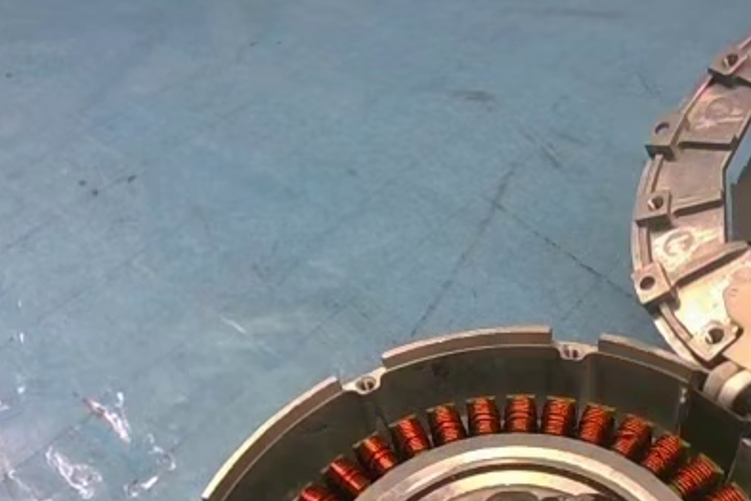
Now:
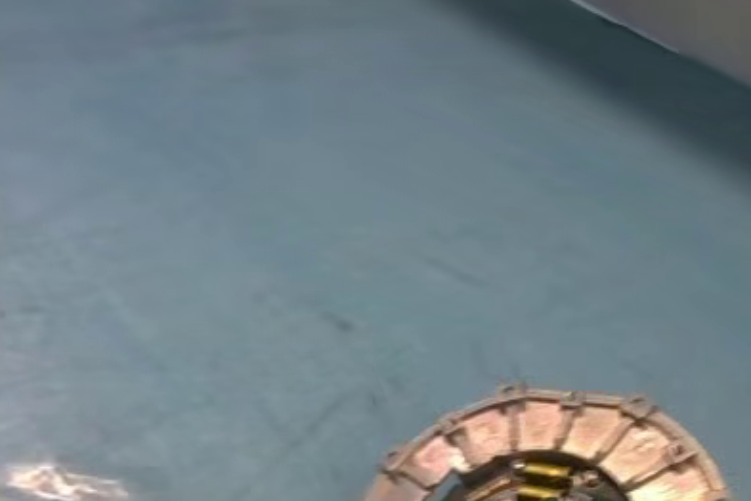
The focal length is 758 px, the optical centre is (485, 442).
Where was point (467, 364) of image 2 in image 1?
[640, 96]
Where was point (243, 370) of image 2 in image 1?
[387, 169]
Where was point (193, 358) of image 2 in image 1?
[326, 173]
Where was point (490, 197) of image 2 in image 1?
out of view
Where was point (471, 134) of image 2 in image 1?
out of view
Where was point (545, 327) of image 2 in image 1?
[711, 38]
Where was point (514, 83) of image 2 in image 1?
out of view
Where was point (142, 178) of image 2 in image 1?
[188, 29]
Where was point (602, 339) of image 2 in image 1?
out of view
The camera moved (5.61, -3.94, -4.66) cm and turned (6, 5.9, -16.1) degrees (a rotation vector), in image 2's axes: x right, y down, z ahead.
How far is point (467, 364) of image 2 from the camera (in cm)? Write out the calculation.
In image 1: (640, 96)
Lens distortion: small
Without the rotation = (640, 96) rotated by (-6, -5.9, 16.1) degrees = (630, 235)
Shift in x = 630 - 467 = 163 px
Pixels from centre = 630 - 485 = 145 px
Depth = (focal length * move right - pixels from centre * move ahead) / shift = (758 * 5.61 - 145 * (-4.66)) / 163 = (4252.38 - (-675.7)) / 163 = 4928.08 / 163 = 30.2 cm
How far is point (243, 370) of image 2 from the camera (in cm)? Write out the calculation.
In image 1: (387, 169)
Lens distortion: small
Without the rotation = (387, 169) rotated by (-6, -5.9, 16.1) degrees = (380, 225)
Shift in y = 225 - 370 = -145 px
Pixels from centre = 225 - 442 = -217 px
Depth = (focal length * move down - pixels from centre * move ahead) / shift = (758 * (-3.94) - (-217) * (-4.66)) / (-145) = (-2986.52 - 1011.22) / (-145) = -3997.74 / (-145) = 27.6 cm
